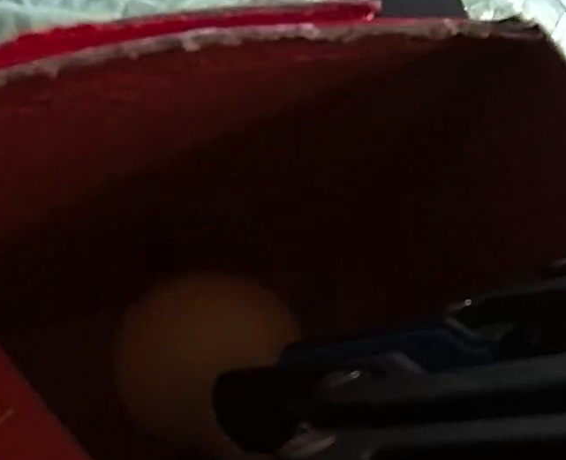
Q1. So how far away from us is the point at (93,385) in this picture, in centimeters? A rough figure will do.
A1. It's about 22 cm away.

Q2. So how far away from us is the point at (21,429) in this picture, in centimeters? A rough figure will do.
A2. It's about 17 cm away.

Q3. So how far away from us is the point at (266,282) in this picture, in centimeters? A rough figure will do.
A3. It's about 26 cm away.

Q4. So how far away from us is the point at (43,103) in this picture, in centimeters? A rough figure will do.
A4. It's about 14 cm away.

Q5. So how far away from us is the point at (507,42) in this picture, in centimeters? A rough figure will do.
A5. It's about 17 cm away.

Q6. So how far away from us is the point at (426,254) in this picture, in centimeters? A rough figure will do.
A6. It's about 25 cm away.

